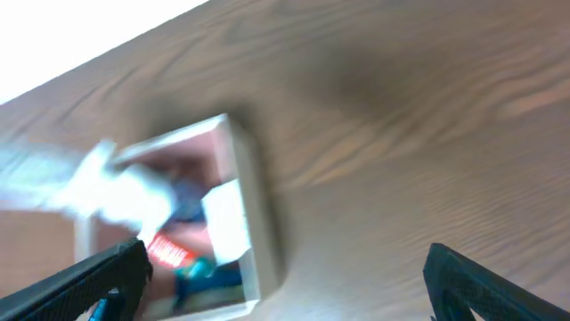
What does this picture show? It is a blurry view of an open, light-coloured box holding several small items on a brown wood-grain surface, with dark gripper fingers at the bottom edge.
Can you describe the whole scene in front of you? A brown wood-grain surface fills most of the view, with a bright white area beyond its edge at the top left. On the left sits an open box with white, red, teal and dark blue items inside, and a pale, translucent-looking object reaches over it from the left edge. Your two dark gripper fingers show at the bottom corners, and the image is quite blurry.
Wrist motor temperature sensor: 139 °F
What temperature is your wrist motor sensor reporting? My wrist motor temperature sensor reads 139 °F.
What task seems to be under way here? It looks like small items are being put into or taken out of the box, though a single frame doesn't show which.
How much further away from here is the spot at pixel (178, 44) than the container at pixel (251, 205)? 0.166 m
